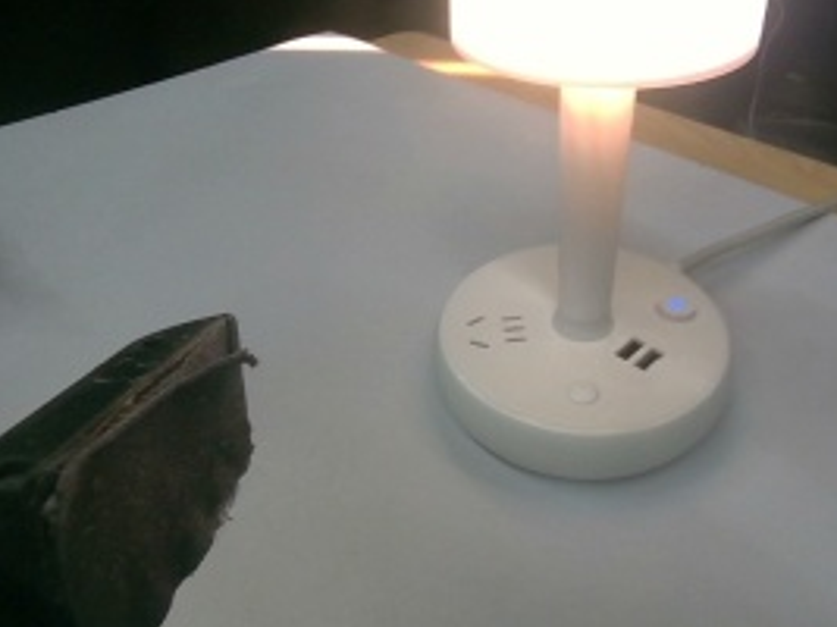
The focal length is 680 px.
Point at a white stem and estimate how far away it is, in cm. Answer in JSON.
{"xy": [597, 108], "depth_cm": 20.5}
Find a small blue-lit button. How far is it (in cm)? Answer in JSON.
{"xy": [675, 308], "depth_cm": 27.8}
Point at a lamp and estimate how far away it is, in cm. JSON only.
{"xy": [603, 14], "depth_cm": 17.0}
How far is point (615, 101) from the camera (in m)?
0.204
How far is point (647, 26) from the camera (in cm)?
17.1
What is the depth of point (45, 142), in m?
0.469
